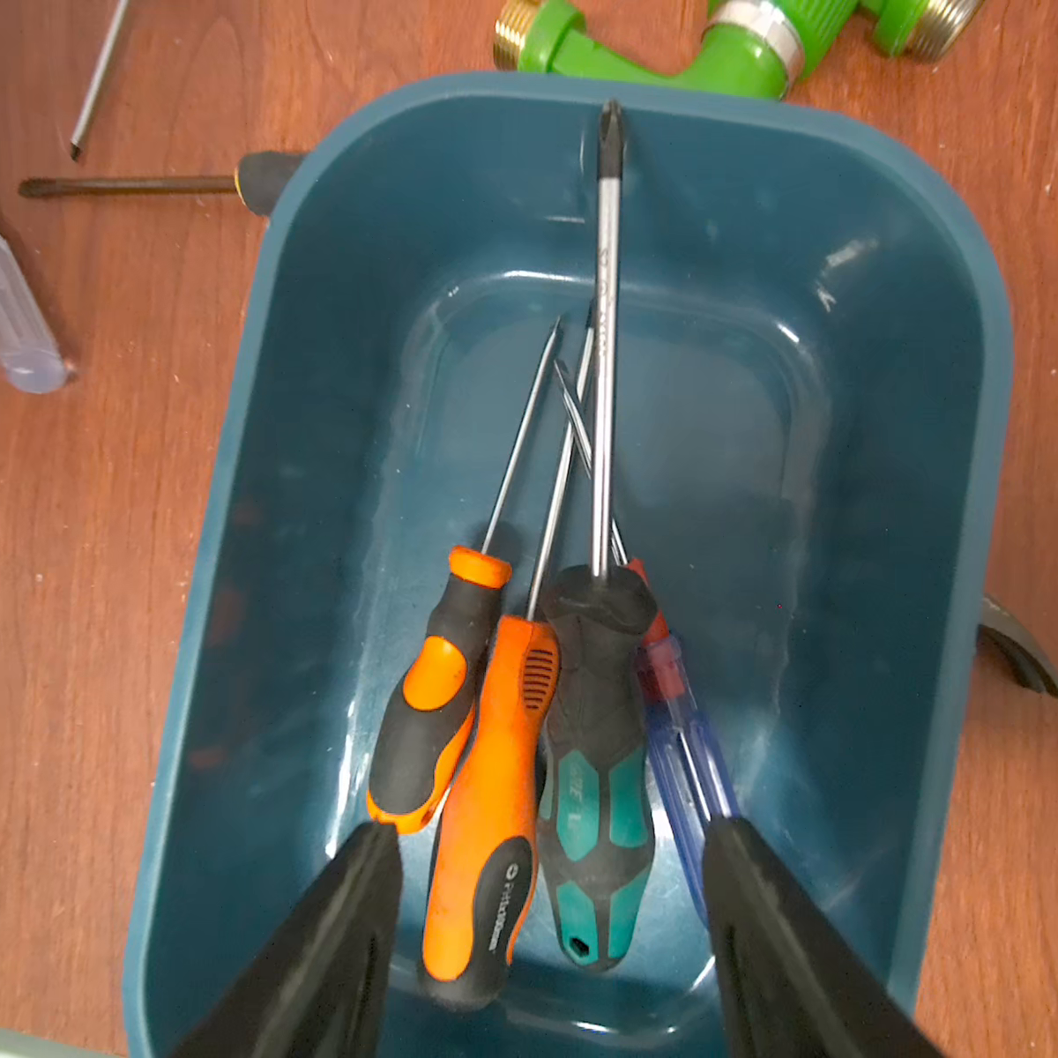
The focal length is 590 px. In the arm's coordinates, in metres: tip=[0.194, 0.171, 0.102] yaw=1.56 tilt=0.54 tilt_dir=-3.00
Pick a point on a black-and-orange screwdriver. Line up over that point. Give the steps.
Black-and-orange screwdriver: pixel (428, 714)
Where the gripper would land: (588, 752)
Offset right in the picture ≈ -0.045 m
Offset up in the picture ≈ 0.006 m
Picture right, in the arm's axes = (cos(yaw), sin(yaw)) = (cos(1.56), sin(1.56)) = (0.011, 1.000)
Picture up, in the arm's axes = (-sin(yaw), cos(yaw)) = (-1.000, 0.011)
Move = offset right × picture right + offset up × picture up = -0.045 × (0.011, 1.000) + 0.006 × (-1.000, 0.011) = (-0.006, -0.045) m
Target = tip + move = (0.194, 0.171) + (-0.006, -0.045) = (0.188, 0.126) m
Distance to move = √((-0.006)² + (-0.045)²) = 0.045 m
Already lined up (within 0.02 m)? 0.045 ≥ 0.02, so no
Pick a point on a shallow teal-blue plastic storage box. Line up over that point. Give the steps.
Shallow teal-blue plastic storage box: pixel (816, 346)
Where the gripper would land: (588, 752)
Offset right in the picture ≈ 0.067 m
Offset up in the picture ≈ 0.107 m
Picture right, in the arm's axes = (cos(yaw), sin(yaw)) = (cos(1.56), sin(1.56)) = (0.011, 1.000)
Picture up, in the arm's axes = (-sin(yaw), cos(yaw)) = (-1.000, 0.011)
Move = offset right × picture right + offset up × picture up = 0.067 × (0.011, 1.000) + 0.107 × (-1.000, 0.011) = (-0.106, 0.068) m
Target = tip + move = (0.194, 0.171) + (-0.106, 0.068) = (0.088, 0.239) m
Distance to move = √((-0.106)² + 0.068²) = 0.126 m
Already lined up (within 0.02 m)? 0.126 ≥ 0.02, so no
